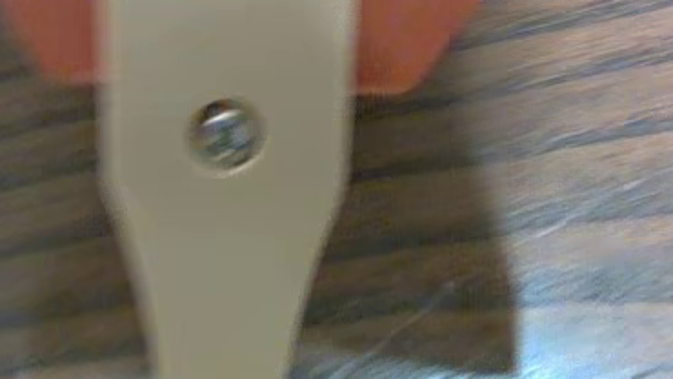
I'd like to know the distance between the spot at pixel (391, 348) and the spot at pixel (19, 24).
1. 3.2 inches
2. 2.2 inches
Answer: 1
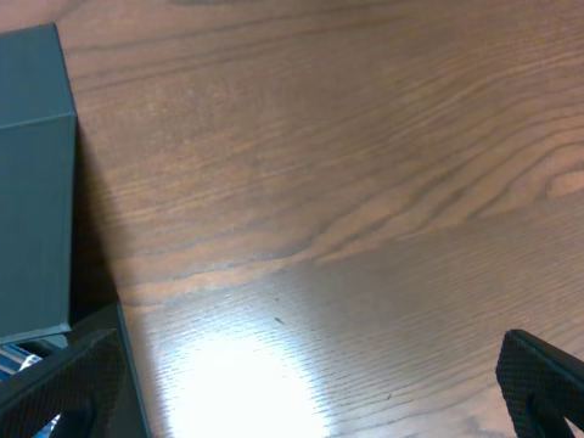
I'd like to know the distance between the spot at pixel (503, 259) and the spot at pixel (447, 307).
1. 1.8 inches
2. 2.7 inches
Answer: 2
